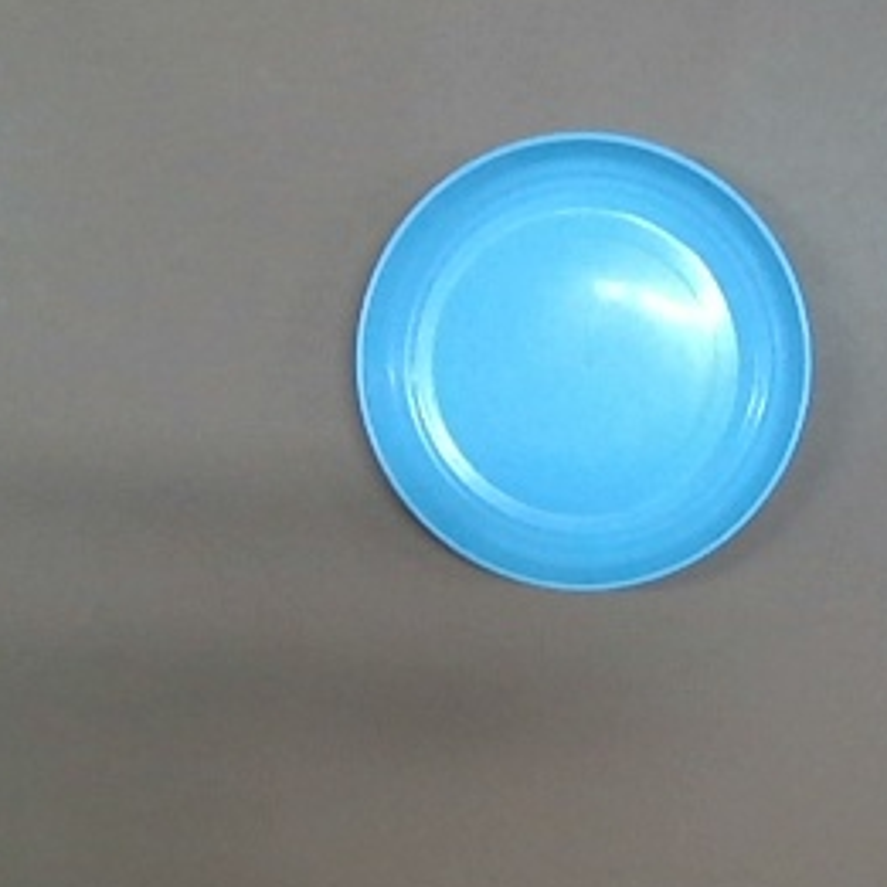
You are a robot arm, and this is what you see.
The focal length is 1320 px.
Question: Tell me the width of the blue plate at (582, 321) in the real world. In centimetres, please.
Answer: 19.6 cm

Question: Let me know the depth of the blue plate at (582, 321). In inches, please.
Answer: 23.0 in

